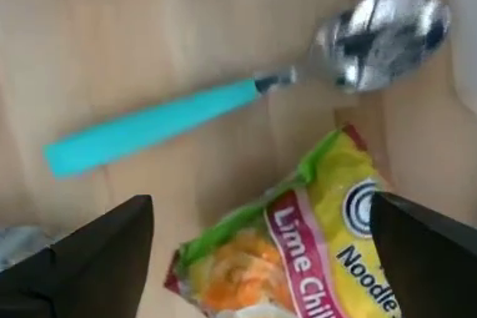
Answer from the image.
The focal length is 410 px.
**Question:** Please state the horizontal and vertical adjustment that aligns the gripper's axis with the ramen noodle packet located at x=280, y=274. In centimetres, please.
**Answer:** right: 0.7 and down: 4.4

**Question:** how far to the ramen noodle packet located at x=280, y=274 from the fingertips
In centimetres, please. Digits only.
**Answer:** 5.5

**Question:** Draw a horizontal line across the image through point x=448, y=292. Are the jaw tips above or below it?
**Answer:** above

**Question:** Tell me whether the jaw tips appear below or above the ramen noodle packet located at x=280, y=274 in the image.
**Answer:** above

